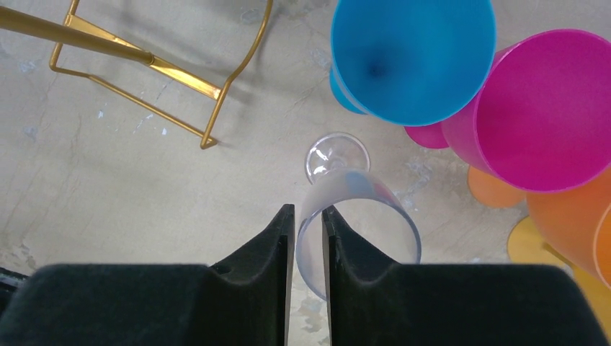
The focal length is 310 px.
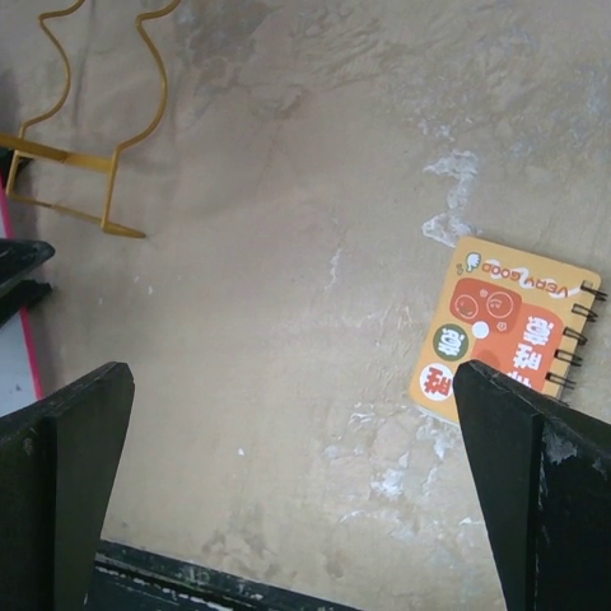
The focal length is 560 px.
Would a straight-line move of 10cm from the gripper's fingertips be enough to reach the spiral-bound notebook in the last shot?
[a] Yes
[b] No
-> b
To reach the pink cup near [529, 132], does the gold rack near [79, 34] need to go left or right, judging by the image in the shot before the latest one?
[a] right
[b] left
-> a
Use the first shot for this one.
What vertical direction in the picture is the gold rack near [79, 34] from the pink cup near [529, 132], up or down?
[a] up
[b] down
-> a
